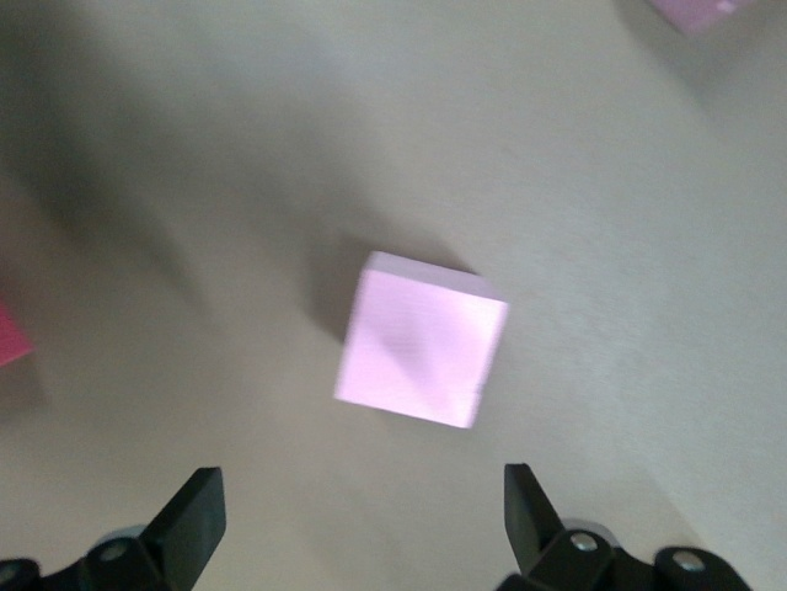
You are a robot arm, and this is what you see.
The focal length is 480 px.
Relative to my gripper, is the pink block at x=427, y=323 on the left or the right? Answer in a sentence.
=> Compared with the jaws, the pink block at x=427, y=323 is off to the right.
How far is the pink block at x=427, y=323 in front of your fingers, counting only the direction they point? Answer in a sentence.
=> The forward offset of the pink block at x=427, y=323 from the gripper's fingertips along the gripper's axis is 1.5 in.
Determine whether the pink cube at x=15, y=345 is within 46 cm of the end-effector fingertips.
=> Yes
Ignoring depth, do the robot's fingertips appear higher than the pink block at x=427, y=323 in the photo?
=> No.
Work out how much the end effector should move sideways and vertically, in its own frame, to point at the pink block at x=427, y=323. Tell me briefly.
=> Go 0.9 in to the right and 1.8 in up.
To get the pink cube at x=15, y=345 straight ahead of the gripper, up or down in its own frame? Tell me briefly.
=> You'd move up.
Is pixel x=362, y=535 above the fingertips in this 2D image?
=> No.
